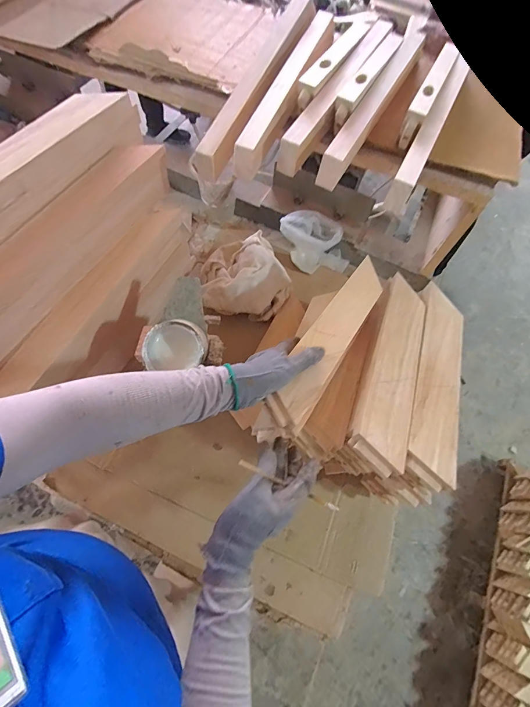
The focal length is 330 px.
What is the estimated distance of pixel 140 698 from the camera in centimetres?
22.5

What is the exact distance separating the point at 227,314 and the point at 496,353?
1361 millimetres

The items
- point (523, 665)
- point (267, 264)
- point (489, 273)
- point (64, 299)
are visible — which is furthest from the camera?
point (489, 273)

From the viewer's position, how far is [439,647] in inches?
41.81

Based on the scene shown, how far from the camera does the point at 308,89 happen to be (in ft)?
1.671

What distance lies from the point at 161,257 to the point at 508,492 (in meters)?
1.336

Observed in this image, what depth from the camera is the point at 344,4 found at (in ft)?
3.282

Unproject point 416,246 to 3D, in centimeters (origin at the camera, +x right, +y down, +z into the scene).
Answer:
(34.8, -24.4, 76.1)

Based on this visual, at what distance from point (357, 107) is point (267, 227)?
0.328 meters

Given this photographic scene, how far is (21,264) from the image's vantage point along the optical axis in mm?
421

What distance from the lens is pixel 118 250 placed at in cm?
55.3

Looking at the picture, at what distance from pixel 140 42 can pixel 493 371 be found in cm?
162.8

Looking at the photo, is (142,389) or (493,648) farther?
(493,648)

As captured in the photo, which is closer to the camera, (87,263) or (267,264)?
(87,263)

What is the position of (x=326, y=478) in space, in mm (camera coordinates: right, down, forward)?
(109, 222, 592)

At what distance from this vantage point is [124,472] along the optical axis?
0.565 metres

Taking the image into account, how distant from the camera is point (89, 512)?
54.1 cm

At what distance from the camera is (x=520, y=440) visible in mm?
1336

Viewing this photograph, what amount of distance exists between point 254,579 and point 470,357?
4.509ft

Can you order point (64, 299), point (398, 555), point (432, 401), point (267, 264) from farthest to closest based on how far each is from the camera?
point (398, 555), point (267, 264), point (64, 299), point (432, 401)

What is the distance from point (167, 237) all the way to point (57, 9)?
0.521 metres

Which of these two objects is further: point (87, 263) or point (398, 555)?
point (398, 555)

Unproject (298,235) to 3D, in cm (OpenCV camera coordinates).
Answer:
(7.4, -25.5, 71.8)
